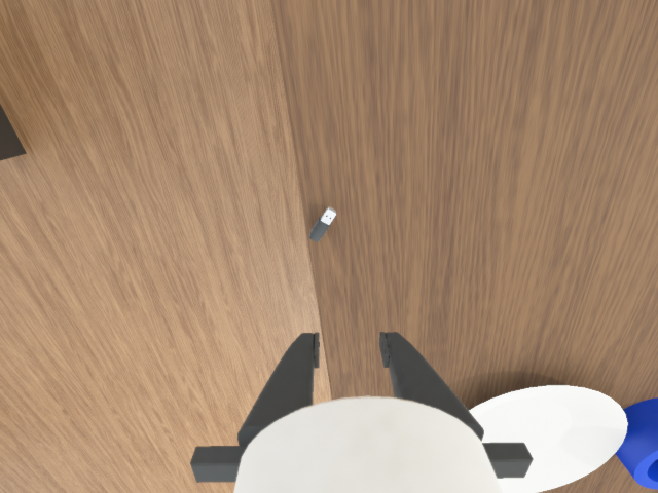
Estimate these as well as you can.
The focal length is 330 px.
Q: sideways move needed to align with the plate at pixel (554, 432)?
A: right: 0.276 m
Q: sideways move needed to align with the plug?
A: left: 0.014 m
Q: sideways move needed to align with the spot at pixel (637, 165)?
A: right: 0.234 m
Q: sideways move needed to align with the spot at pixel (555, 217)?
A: right: 0.184 m
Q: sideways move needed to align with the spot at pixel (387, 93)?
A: right: 0.033 m
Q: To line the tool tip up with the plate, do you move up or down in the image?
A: down
